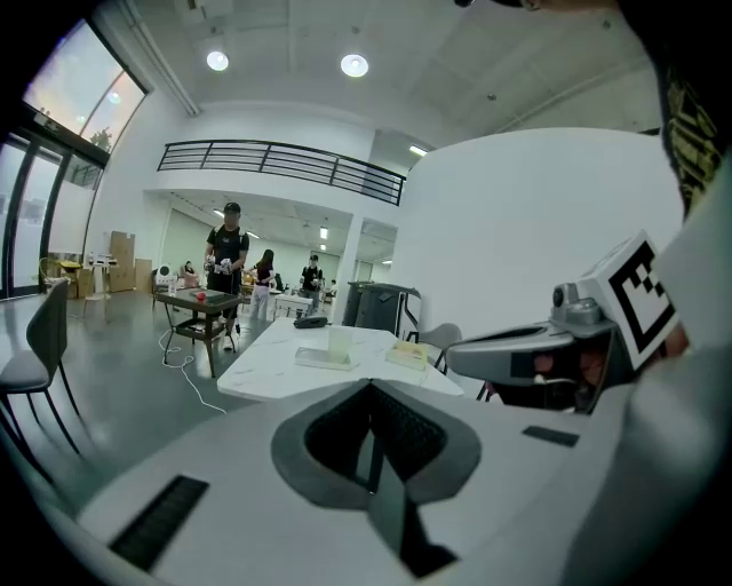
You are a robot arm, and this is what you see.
- Judging by depth only, is the spot at <292, 200> nearer to the viewer than the spot at <229, 356>? (Y/N)
- N
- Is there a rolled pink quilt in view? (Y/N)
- N
- From where the camera is, is the spot at <363, 252> the more distant one compared to the cup? (Y/N)
- Y
